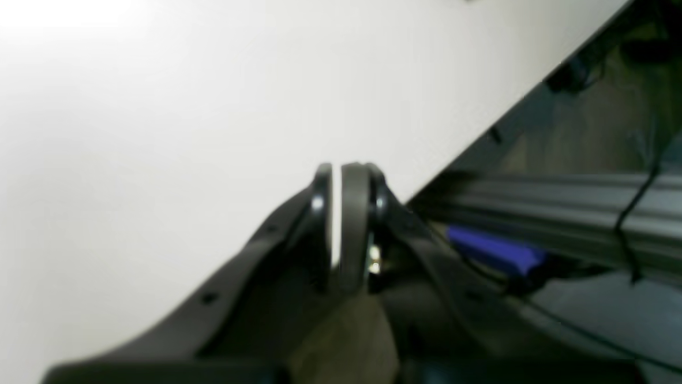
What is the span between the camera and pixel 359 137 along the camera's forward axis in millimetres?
226

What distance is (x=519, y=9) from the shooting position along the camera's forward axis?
0.26 metres

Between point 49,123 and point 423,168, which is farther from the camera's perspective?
point 423,168

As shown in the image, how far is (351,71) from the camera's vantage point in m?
0.22

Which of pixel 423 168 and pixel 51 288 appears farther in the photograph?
pixel 423 168

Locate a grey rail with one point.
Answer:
(576, 202)

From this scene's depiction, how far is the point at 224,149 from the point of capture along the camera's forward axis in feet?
0.65

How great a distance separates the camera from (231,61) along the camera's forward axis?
0.640ft

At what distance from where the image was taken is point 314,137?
215 mm

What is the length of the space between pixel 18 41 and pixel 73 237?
10.2 centimetres

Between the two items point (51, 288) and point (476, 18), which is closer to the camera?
point (51, 288)

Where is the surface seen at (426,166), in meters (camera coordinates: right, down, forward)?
(0.067, -0.020, 0.245)

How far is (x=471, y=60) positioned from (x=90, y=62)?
25.3 centimetres

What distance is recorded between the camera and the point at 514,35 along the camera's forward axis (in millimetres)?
262

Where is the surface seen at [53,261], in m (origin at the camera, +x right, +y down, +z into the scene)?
(-0.156, 0.038, 0.169)

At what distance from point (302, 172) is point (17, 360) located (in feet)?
0.61

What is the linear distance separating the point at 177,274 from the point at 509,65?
0.30 metres

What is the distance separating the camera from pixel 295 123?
0.21 m
